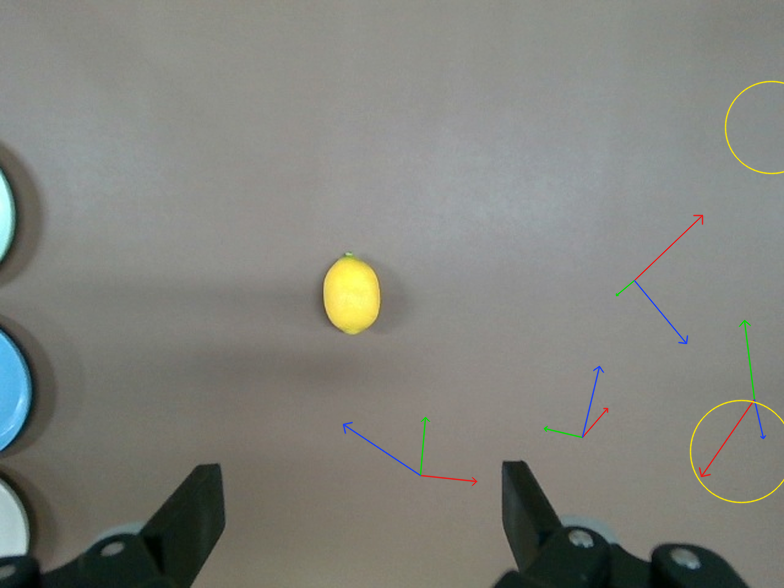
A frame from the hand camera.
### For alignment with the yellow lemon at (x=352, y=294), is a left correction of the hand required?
Yes.

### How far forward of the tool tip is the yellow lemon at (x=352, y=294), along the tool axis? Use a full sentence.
The gripper's remaining advance to be level with the yellow lemon at (x=352, y=294) is 35.9 centimetres.

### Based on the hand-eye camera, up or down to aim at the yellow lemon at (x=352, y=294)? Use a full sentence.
To point straight at the yellow lemon at (x=352, y=294), the robot's hand shifts in its camera picture up.

